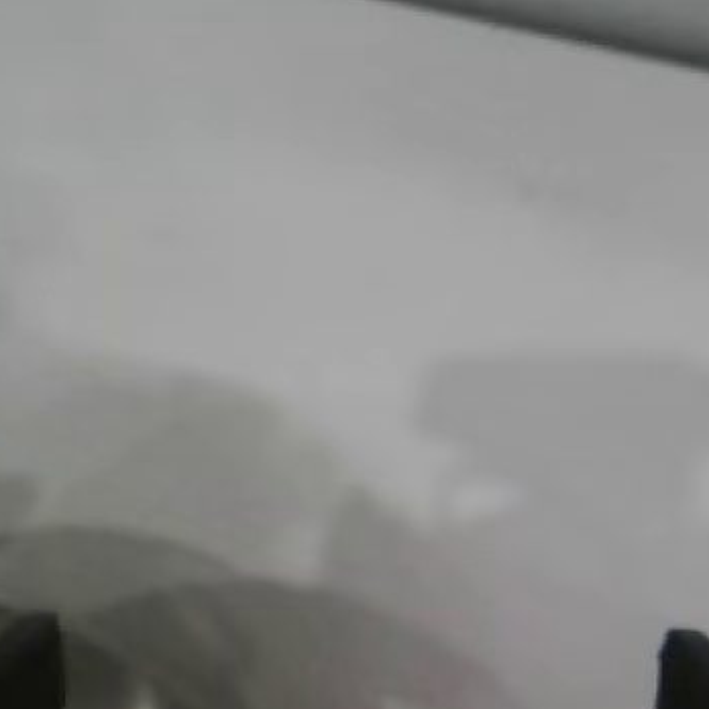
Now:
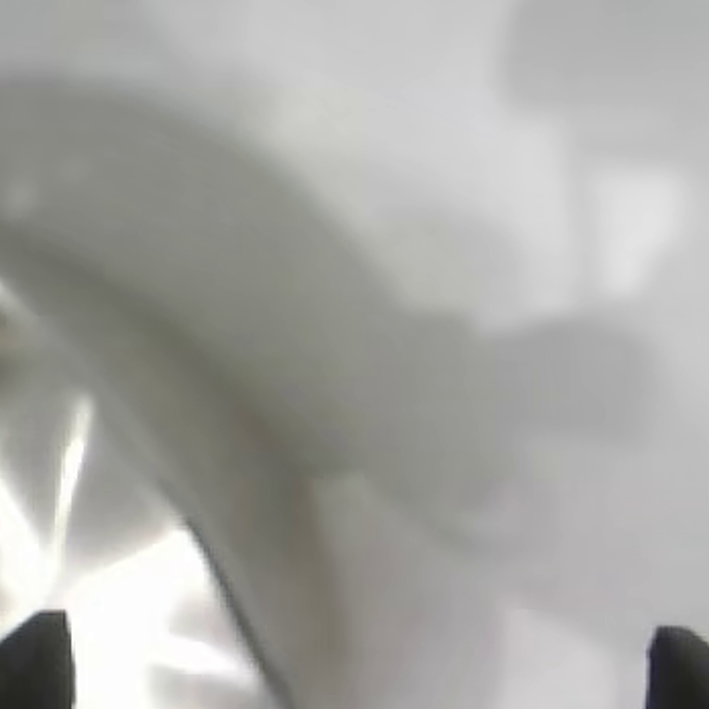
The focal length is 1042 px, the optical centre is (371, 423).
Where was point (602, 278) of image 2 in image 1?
[290, 552]
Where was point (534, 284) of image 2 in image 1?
[246, 556]
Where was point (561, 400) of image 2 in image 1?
[263, 638]
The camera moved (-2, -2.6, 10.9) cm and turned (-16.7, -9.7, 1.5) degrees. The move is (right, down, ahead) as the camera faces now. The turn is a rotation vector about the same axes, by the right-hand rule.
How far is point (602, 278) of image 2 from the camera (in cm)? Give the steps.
In image 1: (290, 552)
Lens distortion: small
Corrected for the turn = (290, 552) rotated by (16.7, 9.7, -1.5) degrees = (468, 245)
Parallax in x = 468 - 602 = -134 px
Pixels from centre = 468 - 371 = 97 px
Depth = (focal length * move right - pixels from centre * move ahead) / parallax = (1042 * (-2) - 97 * 10.9) / (-134) = (-2084 - 1057.3) / (-134) = -3141.3 / (-134) = 23.4 cm
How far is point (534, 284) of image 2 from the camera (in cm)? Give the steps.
In image 1: (246, 556)
Lens distortion: small
Corrected for the turn = (246, 556) rotated by (16.7, 9.7, -1.5) degrees = (424, 250)
Parallax in x = 424 - 534 = -110 px
Pixels from centre = 424 - 371 = 53 px
Depth = (focal length * move right - pixels from centre * move ahead) / parallax = (1042 * (-2) - 53 * 10.9) / (-110) = (-2084 - 577.7) / (-110) = -2661.7 / (-110) = 24.2 cm
